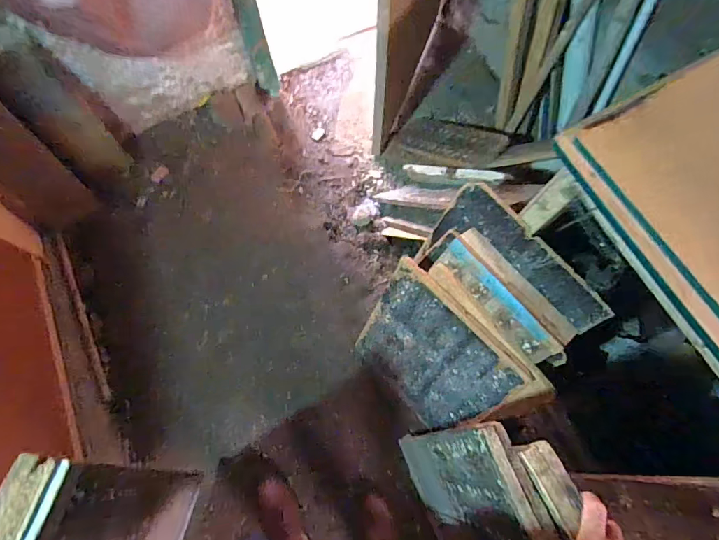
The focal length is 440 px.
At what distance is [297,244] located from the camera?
1.554 metres

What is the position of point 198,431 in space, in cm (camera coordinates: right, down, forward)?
(-49.7, 49.9, 136.0)

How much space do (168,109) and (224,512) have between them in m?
1.414

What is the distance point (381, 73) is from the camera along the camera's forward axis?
1.373m

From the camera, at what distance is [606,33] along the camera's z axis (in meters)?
1.325

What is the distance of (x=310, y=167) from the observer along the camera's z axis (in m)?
1.744

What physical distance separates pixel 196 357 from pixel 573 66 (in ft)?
5.126

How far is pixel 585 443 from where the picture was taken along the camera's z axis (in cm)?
136.0

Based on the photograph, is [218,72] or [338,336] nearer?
[338,336]

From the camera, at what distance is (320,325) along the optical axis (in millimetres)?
1412

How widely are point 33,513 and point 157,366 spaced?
111.0 cm

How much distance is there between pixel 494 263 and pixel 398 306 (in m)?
0.298

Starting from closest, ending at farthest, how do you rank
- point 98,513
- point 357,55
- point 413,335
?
point 98,513, point 413,335, point 357,55

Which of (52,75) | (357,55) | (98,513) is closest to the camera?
(98,513)

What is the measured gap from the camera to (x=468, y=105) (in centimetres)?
189.2

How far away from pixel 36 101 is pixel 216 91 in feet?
1.968

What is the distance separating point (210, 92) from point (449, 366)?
137.7 cm

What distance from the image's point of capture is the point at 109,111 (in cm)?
153.3

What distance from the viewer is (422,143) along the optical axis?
1688 mm

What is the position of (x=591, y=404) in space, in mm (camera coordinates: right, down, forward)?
(719, 418, 1363)

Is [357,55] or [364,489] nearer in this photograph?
[364,489]

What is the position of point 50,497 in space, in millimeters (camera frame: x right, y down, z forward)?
(-316, 233, 449)

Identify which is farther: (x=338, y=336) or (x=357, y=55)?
(x=357, y=55)
